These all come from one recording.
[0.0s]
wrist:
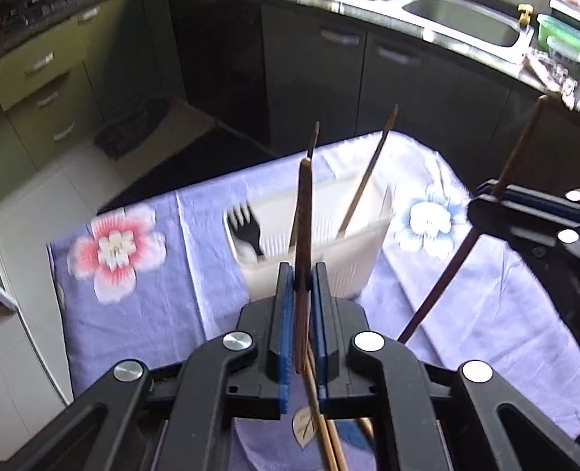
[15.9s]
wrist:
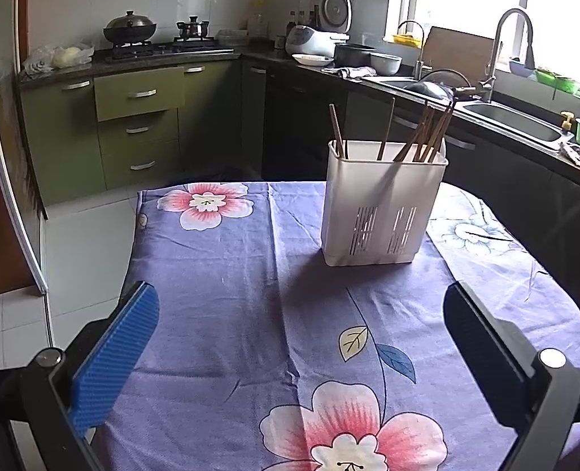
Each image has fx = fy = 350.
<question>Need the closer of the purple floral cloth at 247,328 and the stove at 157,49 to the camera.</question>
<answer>the purple floral cloth</answer>
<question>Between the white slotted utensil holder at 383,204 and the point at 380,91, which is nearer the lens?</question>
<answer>the white slotted utensil holder at 383,204</answer>
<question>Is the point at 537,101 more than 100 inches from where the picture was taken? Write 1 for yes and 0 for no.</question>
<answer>0</answer>
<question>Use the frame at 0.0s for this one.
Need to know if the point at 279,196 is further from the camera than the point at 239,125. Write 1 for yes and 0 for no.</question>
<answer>0</answer>
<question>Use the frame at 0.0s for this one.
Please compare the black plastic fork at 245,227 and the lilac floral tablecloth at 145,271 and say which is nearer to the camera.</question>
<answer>the black plastic fork</answer>
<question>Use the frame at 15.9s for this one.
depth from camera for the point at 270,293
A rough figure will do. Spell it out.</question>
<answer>seventeen inches</answer>
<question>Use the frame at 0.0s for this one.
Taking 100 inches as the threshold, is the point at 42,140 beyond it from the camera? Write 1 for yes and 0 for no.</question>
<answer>0</answer>
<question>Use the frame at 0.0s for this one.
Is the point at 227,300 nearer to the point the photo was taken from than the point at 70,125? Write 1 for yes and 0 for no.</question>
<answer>1</answer>
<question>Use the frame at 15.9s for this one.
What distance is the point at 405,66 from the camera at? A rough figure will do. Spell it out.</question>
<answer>sixty-three inches</answer>
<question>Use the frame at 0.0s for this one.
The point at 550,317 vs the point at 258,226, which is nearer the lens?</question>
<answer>the point at 258,226</answer>
